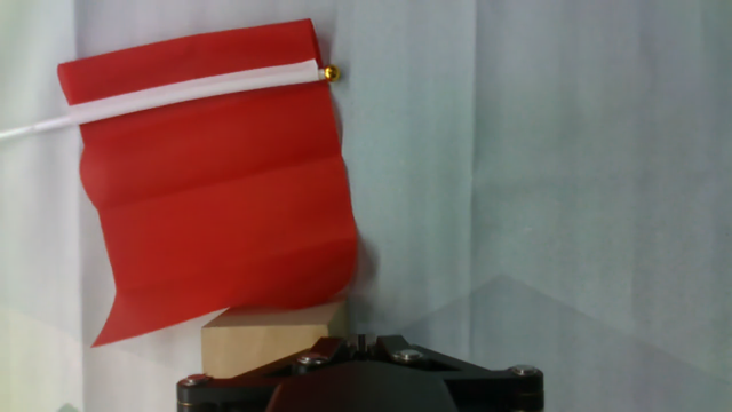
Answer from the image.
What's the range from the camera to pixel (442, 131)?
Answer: I'd estimate 27.8cm.
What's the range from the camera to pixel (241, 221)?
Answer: I'd estimate 28.4cm.
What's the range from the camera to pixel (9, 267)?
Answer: I'd estimate 29.3cm.
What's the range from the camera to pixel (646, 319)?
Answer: I'd estimate 27.5cm.
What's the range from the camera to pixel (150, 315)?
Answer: I'd estimate 28.8cm.
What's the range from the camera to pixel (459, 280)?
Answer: I'd estimate 28.0cm.
